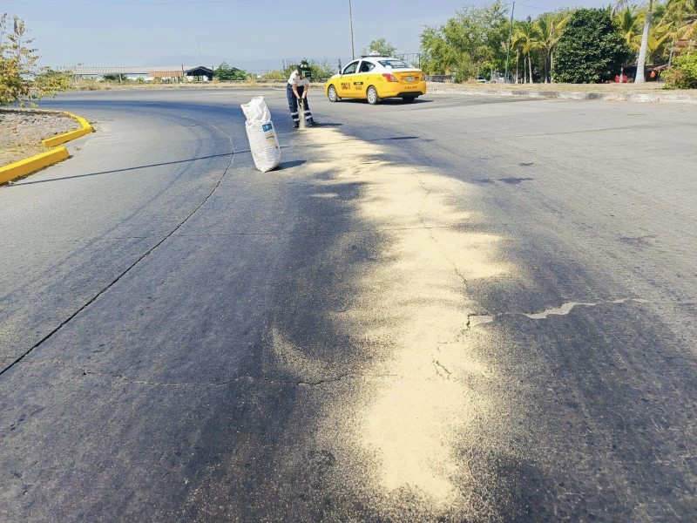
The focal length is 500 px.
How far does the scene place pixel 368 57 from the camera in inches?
769

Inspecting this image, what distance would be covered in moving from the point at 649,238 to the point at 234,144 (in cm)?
904

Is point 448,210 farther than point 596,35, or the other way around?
point 596,35

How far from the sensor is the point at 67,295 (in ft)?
12.8

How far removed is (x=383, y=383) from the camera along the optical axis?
103 inches

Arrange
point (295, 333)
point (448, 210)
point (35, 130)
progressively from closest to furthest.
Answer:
point (295, 333) → point (448, 210) → point (35, 130)

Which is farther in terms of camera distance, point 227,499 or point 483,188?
point 483,188

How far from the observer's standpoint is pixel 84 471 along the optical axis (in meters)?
2.17

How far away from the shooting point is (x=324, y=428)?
2.32m

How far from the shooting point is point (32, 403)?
2633 mm

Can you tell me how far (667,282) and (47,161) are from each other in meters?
10.6

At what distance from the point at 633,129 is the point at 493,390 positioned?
9.85 meters

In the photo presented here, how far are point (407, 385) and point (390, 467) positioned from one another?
558mm

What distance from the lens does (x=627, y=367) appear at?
2.62 metres

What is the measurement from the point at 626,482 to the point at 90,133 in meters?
16.5

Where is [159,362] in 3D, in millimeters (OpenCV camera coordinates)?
(-1094, 583, 2920)

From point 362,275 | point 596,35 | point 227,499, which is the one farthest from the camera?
point 596,35

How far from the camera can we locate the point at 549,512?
186 cm

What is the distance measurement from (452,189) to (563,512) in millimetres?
4848

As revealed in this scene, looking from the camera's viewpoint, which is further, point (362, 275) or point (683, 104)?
point (683, 104)

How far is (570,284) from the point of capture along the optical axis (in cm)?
358

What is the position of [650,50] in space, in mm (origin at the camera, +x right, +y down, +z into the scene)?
(28603, -19936, 47719)

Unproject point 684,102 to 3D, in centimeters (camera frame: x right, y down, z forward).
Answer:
(1055, -499, 1582)
